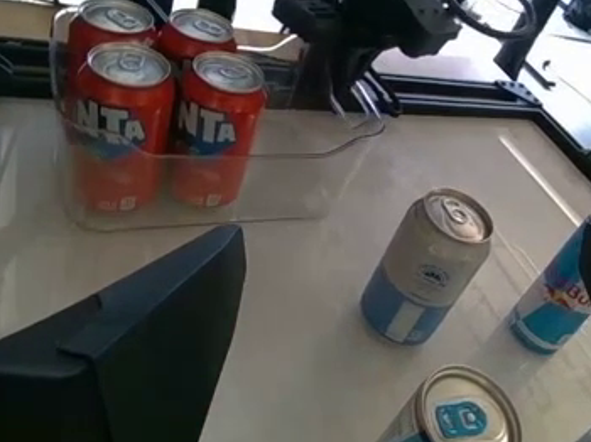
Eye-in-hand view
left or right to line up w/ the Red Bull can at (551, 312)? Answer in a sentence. Relative to my fingers, the Red Bull can at (551, 312) is on my right.
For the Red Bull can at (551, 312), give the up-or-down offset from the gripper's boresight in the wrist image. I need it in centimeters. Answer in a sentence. Looking through the wrist camera, the vertical separation between the gripper's forward line and the Red Bull can at (551, 312) is 22.9 centimetres down.
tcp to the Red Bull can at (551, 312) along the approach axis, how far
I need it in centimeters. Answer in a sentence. The forward offset of the Red Bull can at (551, 312) from the gripper's fingertips along the approach axis is 28.5 centimetres.
